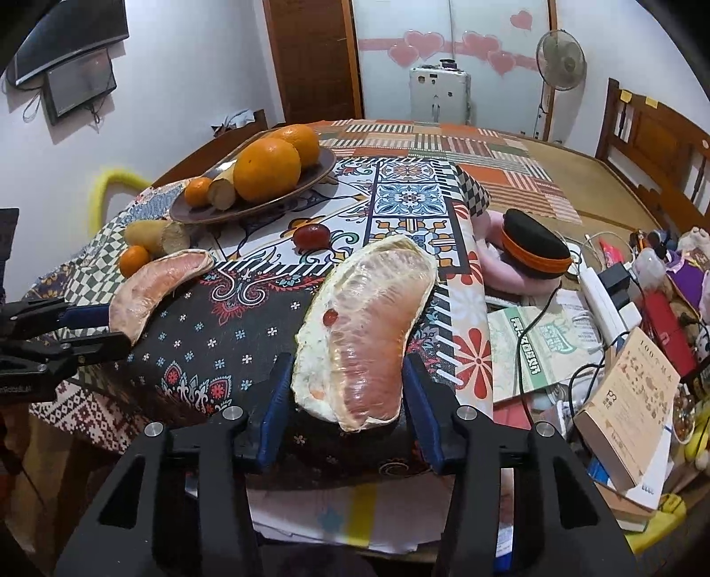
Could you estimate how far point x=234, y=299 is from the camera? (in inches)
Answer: about 6.8 inches
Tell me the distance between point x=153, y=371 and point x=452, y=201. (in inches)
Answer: about 10.7 inches
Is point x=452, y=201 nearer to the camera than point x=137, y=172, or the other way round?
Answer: point x=452, y=201
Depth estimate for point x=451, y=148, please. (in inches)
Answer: about 32.0 inches
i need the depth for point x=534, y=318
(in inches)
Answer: about 12.5 inches
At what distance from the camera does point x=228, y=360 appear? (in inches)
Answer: about 5.5 inches
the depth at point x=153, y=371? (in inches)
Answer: about 5.4 inches
